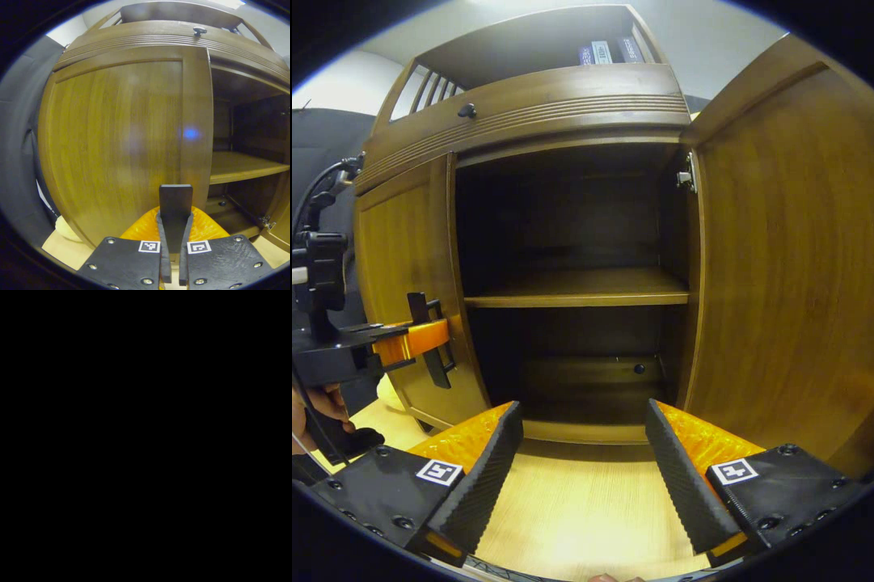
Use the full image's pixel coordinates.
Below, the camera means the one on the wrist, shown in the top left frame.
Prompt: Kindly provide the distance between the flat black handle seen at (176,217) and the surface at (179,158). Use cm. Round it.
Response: 6

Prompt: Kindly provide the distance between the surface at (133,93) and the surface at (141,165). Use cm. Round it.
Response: 7

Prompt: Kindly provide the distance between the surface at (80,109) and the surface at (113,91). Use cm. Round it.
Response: 4

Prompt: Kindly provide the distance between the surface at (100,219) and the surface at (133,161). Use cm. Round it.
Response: 11

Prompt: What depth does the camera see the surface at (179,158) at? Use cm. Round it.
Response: 11

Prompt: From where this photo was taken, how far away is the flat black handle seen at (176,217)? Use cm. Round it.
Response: 10

